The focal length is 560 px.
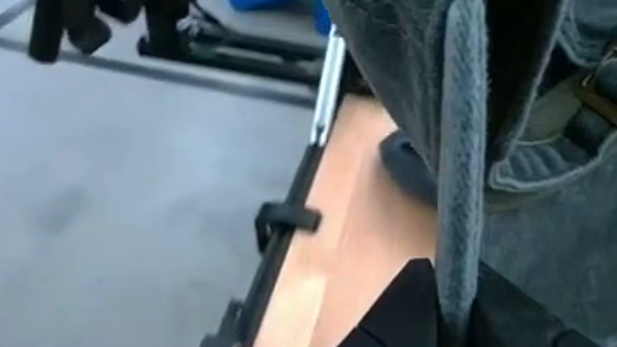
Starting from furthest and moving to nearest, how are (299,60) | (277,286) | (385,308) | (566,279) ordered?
1. (299,60)
2. (277,286)
3. (566,279)
4. (385,308)

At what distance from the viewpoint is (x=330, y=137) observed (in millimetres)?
663

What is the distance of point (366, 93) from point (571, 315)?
0.593 metres

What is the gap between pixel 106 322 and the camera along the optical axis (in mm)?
1397

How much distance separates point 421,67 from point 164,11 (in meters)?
0.695

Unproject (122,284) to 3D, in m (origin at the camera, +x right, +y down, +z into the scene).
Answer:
(-0.473, 0.288, 1.483)

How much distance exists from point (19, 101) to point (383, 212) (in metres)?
1.864

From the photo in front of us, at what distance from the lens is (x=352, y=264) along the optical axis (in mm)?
525

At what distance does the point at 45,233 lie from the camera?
1.615m

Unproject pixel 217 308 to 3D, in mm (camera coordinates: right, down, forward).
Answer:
(-223, 342, 1420)

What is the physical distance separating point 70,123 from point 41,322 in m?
0.795

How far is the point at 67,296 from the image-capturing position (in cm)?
146.0

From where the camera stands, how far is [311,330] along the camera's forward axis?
0.474 meters

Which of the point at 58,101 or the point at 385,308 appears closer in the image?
the point at 385,308

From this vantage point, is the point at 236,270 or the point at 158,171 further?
the point at 158,171

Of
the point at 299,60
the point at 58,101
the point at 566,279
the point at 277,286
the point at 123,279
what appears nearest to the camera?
the point at 566,279

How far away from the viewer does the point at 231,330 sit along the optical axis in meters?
0.425

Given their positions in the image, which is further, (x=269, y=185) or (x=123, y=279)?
(x=269, y=185)

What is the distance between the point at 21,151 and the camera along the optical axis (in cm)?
187.2

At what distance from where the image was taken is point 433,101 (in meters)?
0.083

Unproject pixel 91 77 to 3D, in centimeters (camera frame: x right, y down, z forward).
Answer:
(-80.2, -35.8, 218.6)

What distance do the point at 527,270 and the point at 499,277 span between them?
0.067m

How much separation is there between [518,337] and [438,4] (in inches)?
1.85
